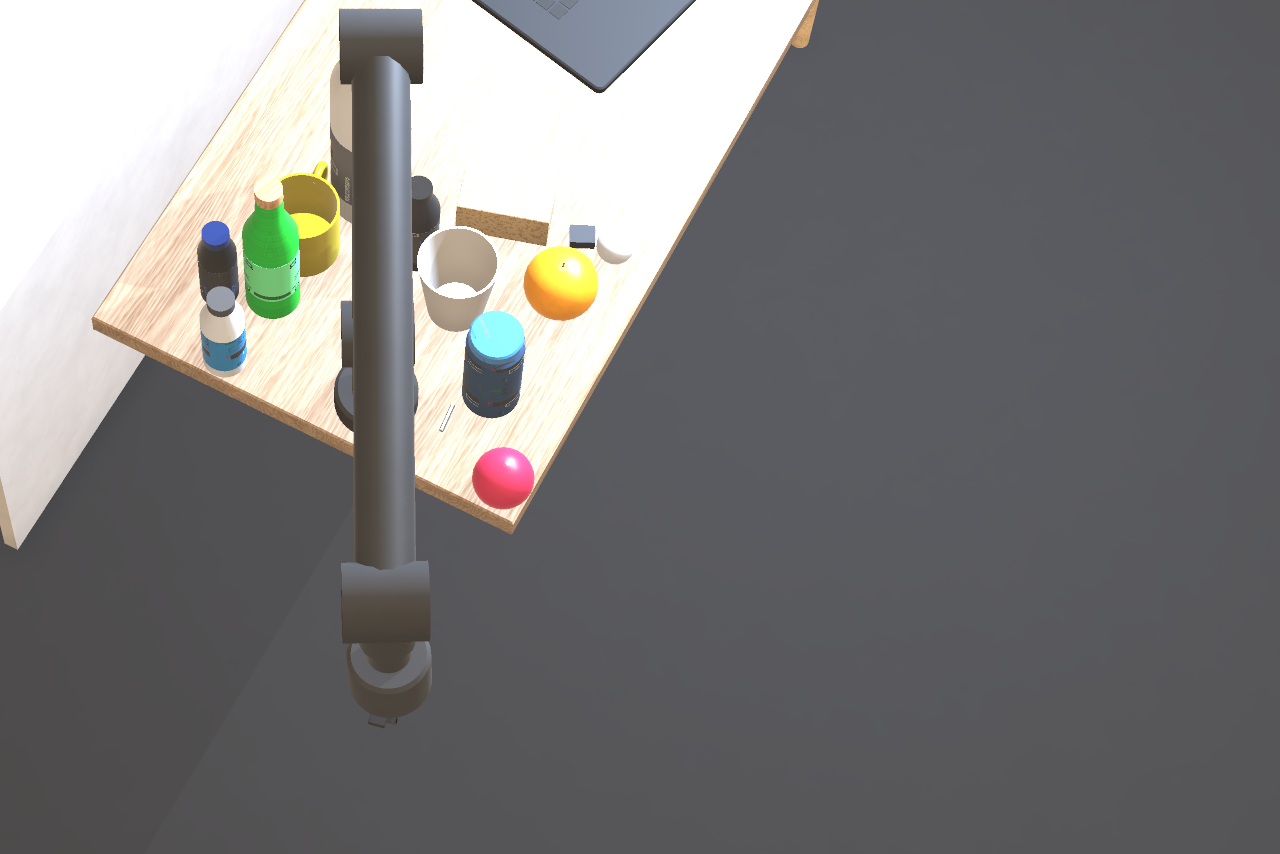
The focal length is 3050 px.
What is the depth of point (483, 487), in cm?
322.5
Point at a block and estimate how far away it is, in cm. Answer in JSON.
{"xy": [582, 236], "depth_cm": 341.1}
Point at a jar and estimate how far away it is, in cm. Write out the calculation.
Position in the image: (493, 364)
Opposite edges: (464, 362), (522, 366)
Size in pixels = sqrt((522 - 464)^2 + (366 - 362)^2) = 58 px
Actual size ≈ 6.2 cm
Distance = focal length * actual size / size in pixels = 3050 * 6.2 / 58 = 326.0 cm
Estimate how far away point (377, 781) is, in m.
3.970
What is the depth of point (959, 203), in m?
4.433
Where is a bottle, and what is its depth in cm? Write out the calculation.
Position in the image: (271, 253)
Opposite edges: (243, 248), (298, 247)
Size in pixels = sqrt((298 - 243)^2 + (248 - 247)^2) = 55 px
Actual size ≈ 5.8 cm
Distance = focal length * actual size / size in pixels = 3050 * 5.8 / 55 = 321.6 cm
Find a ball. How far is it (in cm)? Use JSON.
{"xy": [615, 245], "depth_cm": 337.9}
